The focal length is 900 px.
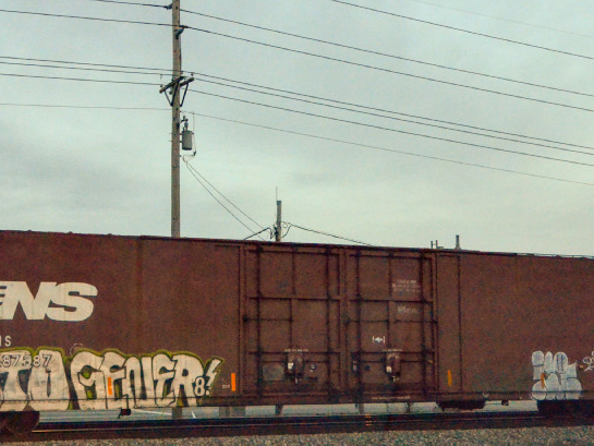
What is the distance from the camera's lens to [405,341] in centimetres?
2105

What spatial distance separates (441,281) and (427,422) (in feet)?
11.0

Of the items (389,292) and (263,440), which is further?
(389,292)

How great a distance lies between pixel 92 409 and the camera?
18.5 meters

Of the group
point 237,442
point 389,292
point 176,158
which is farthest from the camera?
point 176,158

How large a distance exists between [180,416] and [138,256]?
247 inches

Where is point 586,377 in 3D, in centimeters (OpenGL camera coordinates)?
(751, -401, -2326)

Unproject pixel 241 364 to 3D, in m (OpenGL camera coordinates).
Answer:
(-1.21, -3.09, -19.53)

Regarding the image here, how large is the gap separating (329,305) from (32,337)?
21.4 ft

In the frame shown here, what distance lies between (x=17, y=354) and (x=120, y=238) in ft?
10.5

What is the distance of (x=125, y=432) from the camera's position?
1832cm

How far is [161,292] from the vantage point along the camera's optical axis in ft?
63.1

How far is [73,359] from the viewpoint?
60.0 feet

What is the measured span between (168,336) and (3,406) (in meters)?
3.59

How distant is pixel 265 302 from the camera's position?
19.9 meters

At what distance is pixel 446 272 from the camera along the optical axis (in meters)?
21.7

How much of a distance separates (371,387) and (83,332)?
21.7 ft

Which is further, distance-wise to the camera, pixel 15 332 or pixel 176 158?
pixel 176 158

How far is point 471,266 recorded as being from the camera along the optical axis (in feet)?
72.2

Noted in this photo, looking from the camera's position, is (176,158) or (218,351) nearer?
(218,351)

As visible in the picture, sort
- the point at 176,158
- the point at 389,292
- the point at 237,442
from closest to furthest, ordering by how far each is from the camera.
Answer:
the point at 237,442 → the point at 389,292 → the point at 176,158

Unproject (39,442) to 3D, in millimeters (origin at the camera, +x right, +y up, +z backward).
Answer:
(-4868, -4149, -16928)

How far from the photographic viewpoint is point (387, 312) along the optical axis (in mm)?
20920
